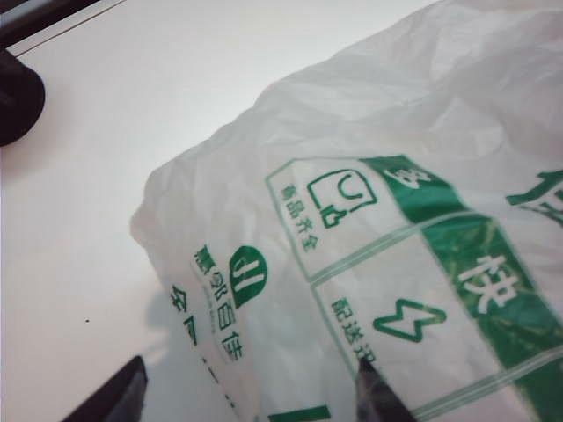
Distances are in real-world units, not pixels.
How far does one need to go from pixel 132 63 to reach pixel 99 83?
33 mm

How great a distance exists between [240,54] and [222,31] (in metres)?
0.031

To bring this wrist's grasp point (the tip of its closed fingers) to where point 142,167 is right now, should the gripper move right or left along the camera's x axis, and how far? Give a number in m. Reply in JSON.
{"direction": "left", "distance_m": 0.110}

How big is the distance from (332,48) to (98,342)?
0.955 feet

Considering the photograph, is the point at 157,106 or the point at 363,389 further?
the point at 157,106

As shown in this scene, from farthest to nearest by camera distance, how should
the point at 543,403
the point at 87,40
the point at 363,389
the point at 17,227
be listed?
1. the point at 87,40
2. the point at 17,227
3. the point at 543,403
4. the point at 363,389

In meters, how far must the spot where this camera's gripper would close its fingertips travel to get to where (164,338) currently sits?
0.210

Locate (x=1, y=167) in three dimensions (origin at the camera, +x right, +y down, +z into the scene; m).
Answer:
(-0.245, -0.038, 0.340)

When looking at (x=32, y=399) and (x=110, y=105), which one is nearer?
(x=32, y=399)

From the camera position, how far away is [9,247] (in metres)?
0.317

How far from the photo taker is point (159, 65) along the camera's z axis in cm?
35.2

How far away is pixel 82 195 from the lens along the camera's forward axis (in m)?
0.323

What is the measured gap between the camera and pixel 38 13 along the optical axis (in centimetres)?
38.8

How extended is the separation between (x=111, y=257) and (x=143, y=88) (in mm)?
148

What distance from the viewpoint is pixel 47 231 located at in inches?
12.51

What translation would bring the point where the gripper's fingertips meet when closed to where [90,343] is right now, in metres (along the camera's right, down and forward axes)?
(-0.133, 0.056, 0.193)

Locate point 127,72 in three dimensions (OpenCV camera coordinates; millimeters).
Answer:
(-143, -123, 354)

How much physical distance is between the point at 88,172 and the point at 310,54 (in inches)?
8.20

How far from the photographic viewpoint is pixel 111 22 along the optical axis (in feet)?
1.224

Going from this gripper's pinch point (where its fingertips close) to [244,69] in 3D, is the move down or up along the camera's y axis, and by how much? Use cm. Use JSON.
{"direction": "up", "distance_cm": 16.0}

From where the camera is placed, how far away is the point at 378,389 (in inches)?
3.34

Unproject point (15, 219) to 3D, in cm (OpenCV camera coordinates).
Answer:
(-22.1, 0.6, 32.4)

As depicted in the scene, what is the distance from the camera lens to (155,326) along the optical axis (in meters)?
0.286

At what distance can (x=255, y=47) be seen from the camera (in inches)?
13.63

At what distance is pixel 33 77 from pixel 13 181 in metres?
0.096

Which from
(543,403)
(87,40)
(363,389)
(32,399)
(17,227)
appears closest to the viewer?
(363,389)

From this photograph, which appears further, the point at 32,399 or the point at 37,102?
the point at 37,102
